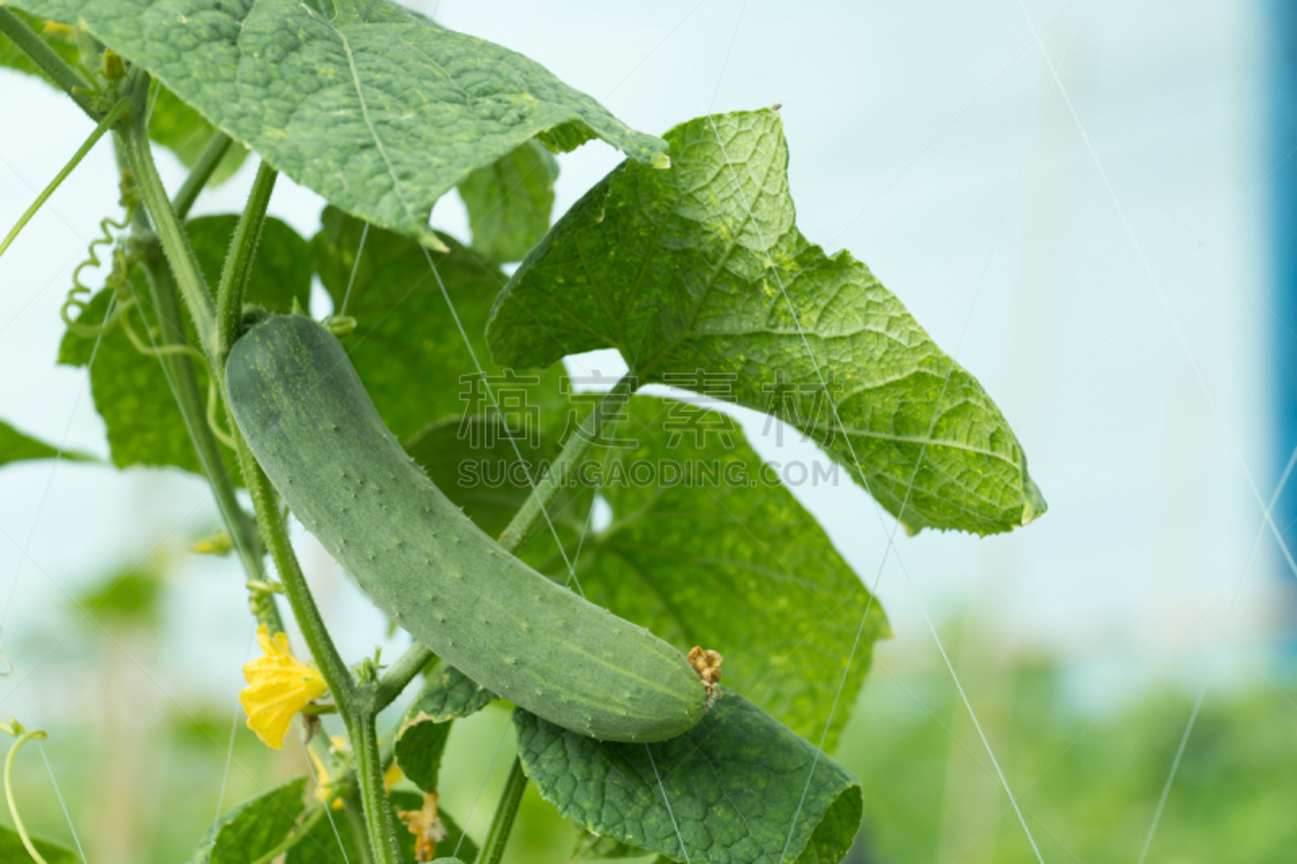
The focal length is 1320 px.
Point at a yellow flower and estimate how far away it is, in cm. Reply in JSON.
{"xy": [278, 688], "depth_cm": 35.9}
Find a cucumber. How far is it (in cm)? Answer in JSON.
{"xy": [443, 551], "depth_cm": 32.2}
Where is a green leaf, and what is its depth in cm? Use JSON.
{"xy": [746, 329], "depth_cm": 35.5}
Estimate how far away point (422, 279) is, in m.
0.478
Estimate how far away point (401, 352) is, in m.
0.508
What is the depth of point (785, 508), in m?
0.455
